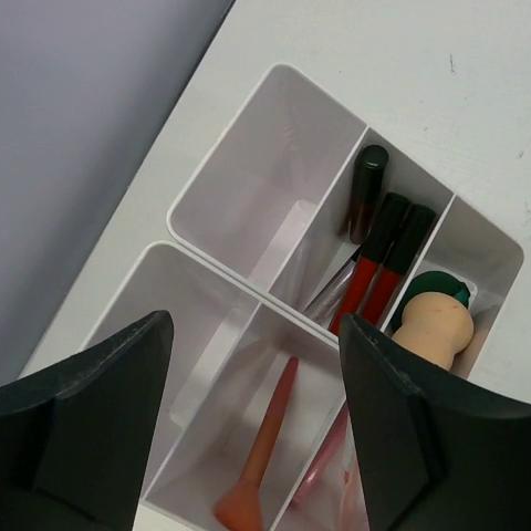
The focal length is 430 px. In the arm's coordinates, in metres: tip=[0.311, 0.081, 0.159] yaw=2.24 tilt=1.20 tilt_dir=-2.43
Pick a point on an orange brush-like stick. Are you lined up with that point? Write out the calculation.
Orange brush-like stick: pixel (262, 448)
Going straight down, the gripper lands at: (287, 363)
Offset right in the image ≈ -0.011 m
Offset up in the image ≈ -0.050 m
Image right, in the arm's axes = (cos(yaw), sin(yaw)) = (cos(2.24), sin(2.24)) = (-0.620, 0.784)
Image up, in the arm's axes = (-sin(yaw), cos(yaw)) = (-0.784, -0.620)
Move = offset right × image right + offset up × image up = -0.011 × (-0.620, 0.784) + (-0.050) × (-0.784, -0.620) = (0.046, 0.022) m
New position = tip + move = (0.311, 0.081) + (0.046, 0.022) = (0.357, 0.103) m
Length of the move = √(0.046² + 0.022²) = 0.051 m
Lined up (within 0.02 m)? 0.051 ≥ 0.02, so no
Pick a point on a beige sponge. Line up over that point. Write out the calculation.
Beige sponge: pixel (435, 329)
Going straight down, the gripper lands at: (287, 363)
Offset right in the image ≈ 0.081 m
Offset up in the image ≈ 0.010 m
Image right, in the arm's axes = (cos(yaw), sin(yaw)) = (cos(2.24), sin(2.24)) = (-0.620, 0.784)
Image up, in the arm's axes = (-sin(yaw), cos(yaw)) = (-0.784, -0.620)
Move = offset right × image right + offset up × image up = 0.081 × (-0.620, 0.784) + 0.010 × (-0.784, -0.620) = (-0.058, 0.057) m
New position = tip + move = (0.311, 0.081) + (-0.058, 0.057) = (0.253, 0.138) m
Length of the move = √((-0.058)² + 0.057²) = 0.081 m
Already lined up (within 0.02 m)? 0.081 ≥ 0.02, so no
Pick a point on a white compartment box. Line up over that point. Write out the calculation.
White compartment box: pixel (253, 188)
Going straight down, the gripper lands at: (287, 363)
Offset right in the image ≈ -0.011 m
Offset up in the image ≈ 0.086 m
Image right, in the arm's axes = (cos(yaw), sin(yaw)) = (cos(2.24), sin(2.24)) = (-0.620, 0.784)
Image up, in the arm's axes = (-sin(yaw), cos(yaw)) = (-0.784, -0.620)
Move = offset right × image right + offset up × image up = -0.011 × (-0.620, 0.784) + 0.086 × (-0.784, -0.620) = (-0.061, -0.062) m
New position = tip + move = (0.311, 0.081) + (-0.061, -0.062) = (0.250, 0.019) m
Length of the move = √((-0.061)² + (-0.062)²) = 0.087 m
Already lined up (within 0.02 m)? 0.087 ≥ 0.02, so no
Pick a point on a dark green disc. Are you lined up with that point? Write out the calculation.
Dark green disc: pixel (453, 290)
Going straight down, the gripper lands at: (287, 363)
Offset right in the image ≈ 0.100 m
Offset up in the image ≈ 0.037 m
Image right, in the arm's axes = (cos(yaw), sin(yaw)) = (cos(2.24), sin(2.24)) = (-0.620, 0.784)
Image up, in the arm's axes = (-sin(yaw), cos(yaw)) = (-0.784, -0.620)
Move = offset right × image right + offset up × image up = 0.100 × (-0.620, 0.784) + 0.037 × (-0.784, -0.620) = (-0.091, 0.055) m
New position = tip + move = (0.311, 0.081) + (-0.091, 0.055) = (0.220, 0.136) m
Length of the move = √((-0.091)² + 0.055²) = 0.106 m
Lined up (within 0.02 m)? 0.106 ≥ 0.02, so no
